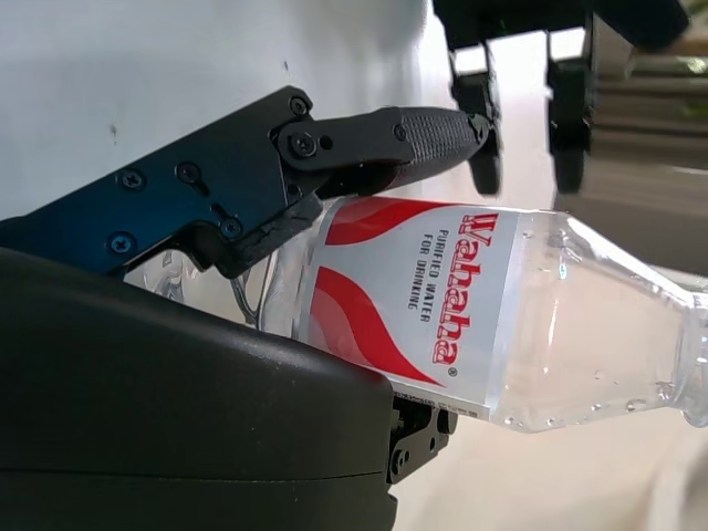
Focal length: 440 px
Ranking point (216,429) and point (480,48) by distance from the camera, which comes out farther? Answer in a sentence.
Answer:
Point (480,48) sits farther back.
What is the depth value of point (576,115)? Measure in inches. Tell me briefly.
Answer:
Approximately 9.7in.
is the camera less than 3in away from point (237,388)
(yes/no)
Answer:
Yes.
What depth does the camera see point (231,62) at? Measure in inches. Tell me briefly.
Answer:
Around 6.6in.
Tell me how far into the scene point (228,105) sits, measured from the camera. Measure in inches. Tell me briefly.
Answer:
6.7in, roughly.
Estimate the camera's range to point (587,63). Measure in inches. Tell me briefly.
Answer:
Roughly 9.2in from the viewpoint.
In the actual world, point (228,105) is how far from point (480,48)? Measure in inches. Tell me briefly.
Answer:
About 6.3in, straight-line.
